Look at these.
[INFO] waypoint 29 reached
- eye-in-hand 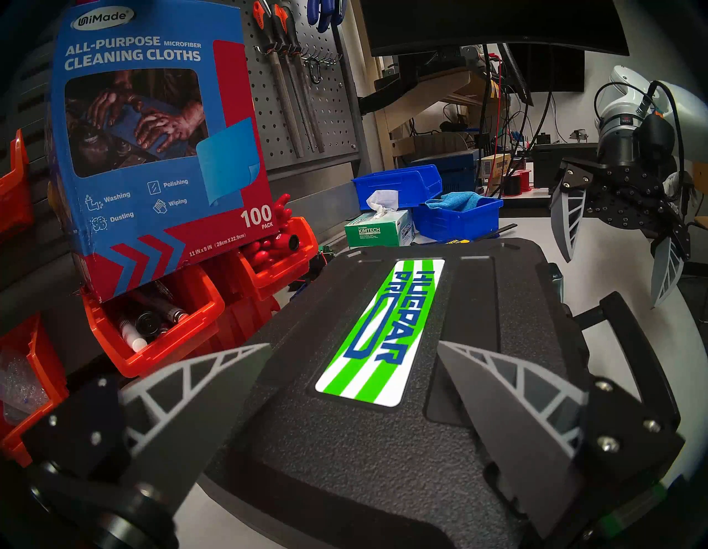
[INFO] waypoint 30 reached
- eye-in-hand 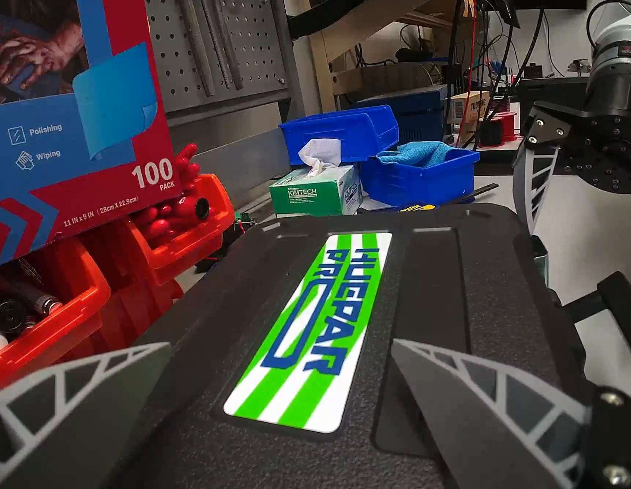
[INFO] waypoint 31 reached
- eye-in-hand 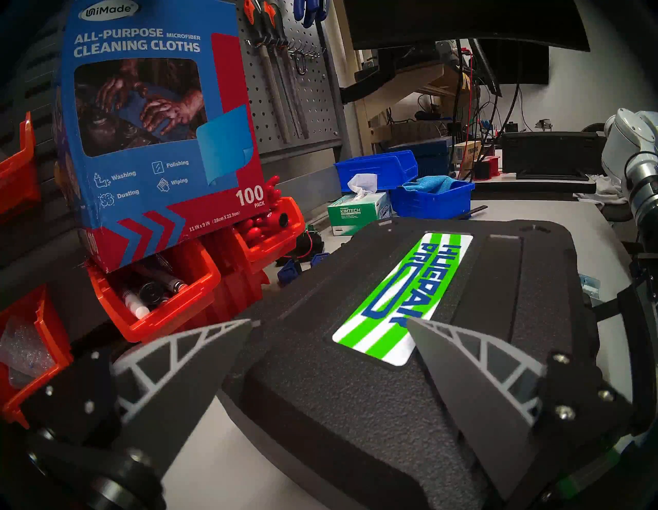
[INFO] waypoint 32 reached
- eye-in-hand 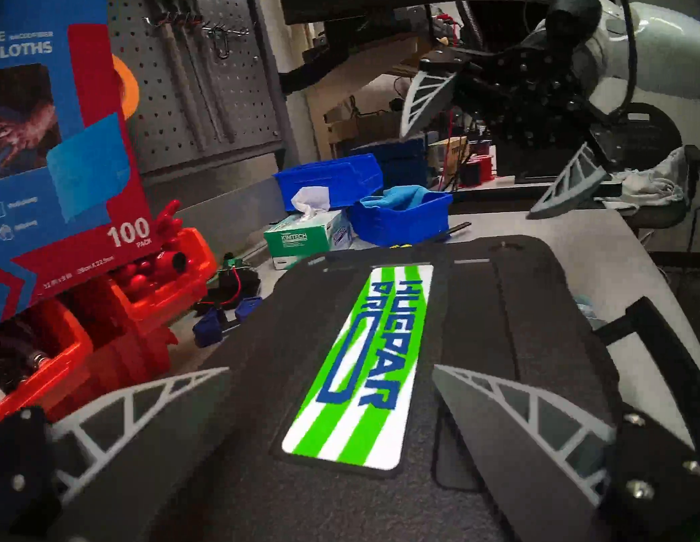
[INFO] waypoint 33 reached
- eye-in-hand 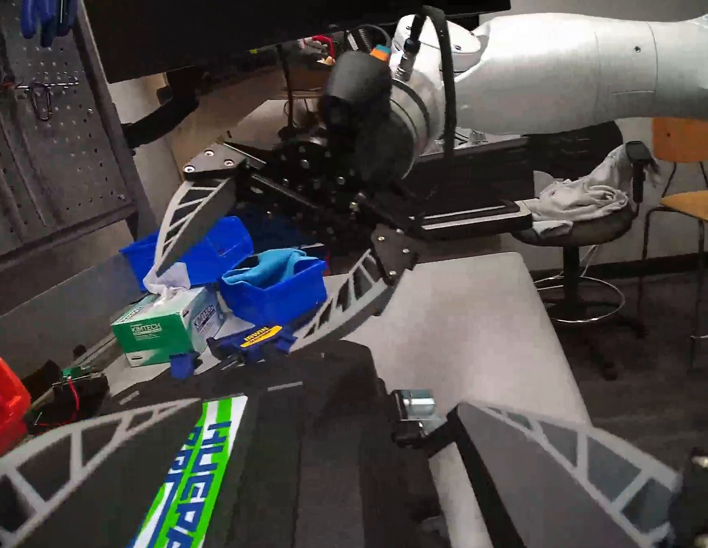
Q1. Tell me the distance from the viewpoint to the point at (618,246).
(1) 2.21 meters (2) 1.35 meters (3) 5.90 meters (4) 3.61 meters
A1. (1) 2.21 meters

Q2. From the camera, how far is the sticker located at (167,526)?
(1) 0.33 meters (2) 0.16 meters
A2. (2) 0.16 meters

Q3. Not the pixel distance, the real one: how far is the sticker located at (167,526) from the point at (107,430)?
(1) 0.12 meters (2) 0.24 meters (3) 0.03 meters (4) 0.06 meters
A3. (1) 0.12 meters

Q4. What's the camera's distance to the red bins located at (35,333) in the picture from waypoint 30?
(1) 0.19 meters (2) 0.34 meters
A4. (1) 0.19 meters

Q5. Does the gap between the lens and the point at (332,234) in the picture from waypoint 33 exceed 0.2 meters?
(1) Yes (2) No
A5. (1) Yes

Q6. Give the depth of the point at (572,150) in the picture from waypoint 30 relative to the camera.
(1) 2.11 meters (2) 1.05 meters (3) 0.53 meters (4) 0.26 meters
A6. (4) 0.26 meters

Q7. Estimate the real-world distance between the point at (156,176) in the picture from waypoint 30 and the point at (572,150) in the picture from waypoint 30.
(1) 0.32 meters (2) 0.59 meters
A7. (1) 0.32 meters

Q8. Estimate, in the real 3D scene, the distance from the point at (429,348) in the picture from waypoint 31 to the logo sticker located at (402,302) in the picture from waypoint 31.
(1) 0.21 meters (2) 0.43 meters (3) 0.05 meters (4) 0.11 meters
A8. (3) 0.05 meters

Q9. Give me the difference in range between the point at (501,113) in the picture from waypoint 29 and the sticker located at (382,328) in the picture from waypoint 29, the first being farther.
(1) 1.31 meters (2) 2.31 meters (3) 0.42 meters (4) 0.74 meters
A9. (1) 1.31 meters

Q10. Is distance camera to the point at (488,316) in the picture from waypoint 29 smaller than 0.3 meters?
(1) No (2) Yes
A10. (2) Yes

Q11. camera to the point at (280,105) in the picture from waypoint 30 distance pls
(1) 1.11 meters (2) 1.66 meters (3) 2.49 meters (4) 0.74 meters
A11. (4) 0.74 meters

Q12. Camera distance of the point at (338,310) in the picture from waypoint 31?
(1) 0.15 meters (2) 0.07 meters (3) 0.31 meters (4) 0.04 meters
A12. (1) 0.15 meters

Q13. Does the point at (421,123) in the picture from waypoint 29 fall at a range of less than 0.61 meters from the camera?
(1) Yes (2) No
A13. (2) No

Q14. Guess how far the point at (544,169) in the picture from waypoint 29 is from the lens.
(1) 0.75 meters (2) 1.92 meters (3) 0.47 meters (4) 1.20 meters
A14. (1) 0.75 meters

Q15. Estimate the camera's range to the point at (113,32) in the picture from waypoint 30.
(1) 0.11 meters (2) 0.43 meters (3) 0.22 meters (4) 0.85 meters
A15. (3) 0.22 meters

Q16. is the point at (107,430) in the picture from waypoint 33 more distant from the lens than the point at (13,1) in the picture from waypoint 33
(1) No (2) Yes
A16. (1) No

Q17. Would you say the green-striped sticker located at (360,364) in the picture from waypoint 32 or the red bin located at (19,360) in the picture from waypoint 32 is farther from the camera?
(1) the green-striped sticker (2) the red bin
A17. (2) the red bin

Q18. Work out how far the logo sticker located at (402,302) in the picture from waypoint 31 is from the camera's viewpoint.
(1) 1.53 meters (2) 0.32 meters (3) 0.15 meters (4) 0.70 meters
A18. (3) 0.15 meters

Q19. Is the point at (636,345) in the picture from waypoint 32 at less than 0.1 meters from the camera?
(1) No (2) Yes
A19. (1) No

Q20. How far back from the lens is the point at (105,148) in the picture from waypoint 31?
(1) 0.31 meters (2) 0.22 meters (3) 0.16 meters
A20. (3) 0.16 meters

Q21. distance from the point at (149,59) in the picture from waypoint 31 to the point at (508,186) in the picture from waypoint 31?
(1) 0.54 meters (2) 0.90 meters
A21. (2) 0.90 meters

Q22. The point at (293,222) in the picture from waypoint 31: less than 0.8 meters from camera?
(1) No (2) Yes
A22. (2) Yes

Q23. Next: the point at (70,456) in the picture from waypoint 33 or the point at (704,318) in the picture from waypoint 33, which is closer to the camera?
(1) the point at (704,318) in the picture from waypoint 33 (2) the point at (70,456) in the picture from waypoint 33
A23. (2) the point at (70,456) in the picture from waypoint 33

